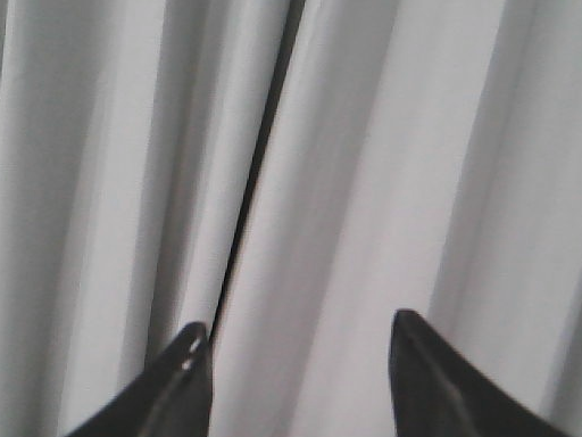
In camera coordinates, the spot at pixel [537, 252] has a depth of 63 cm.
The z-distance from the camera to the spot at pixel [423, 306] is 61 cm.
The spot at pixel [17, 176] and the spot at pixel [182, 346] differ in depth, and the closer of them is the spot at pixel [182, 346].
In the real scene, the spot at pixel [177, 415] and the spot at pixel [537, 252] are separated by 62 cm, point to point.
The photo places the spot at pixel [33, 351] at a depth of 65 cm.
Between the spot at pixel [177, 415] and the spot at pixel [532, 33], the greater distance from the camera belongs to the spot at pixel [532, 33].
